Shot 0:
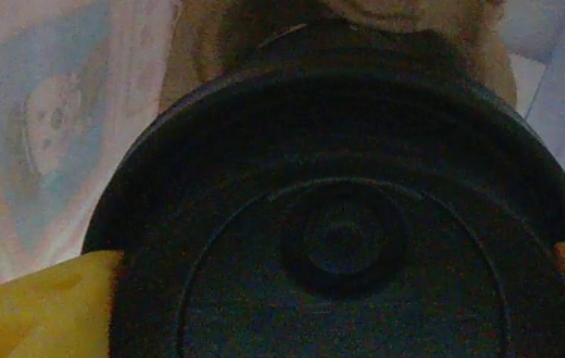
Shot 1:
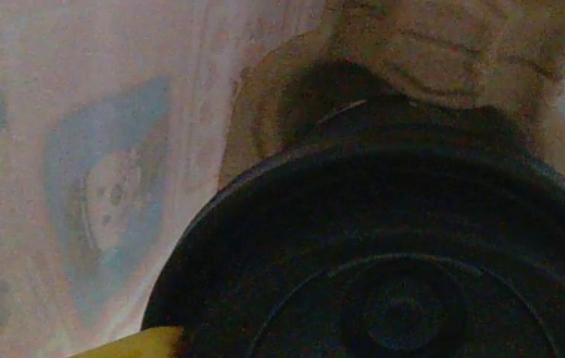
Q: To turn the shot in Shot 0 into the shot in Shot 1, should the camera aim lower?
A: no
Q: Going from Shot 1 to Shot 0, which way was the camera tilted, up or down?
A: down
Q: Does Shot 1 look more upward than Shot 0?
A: yes
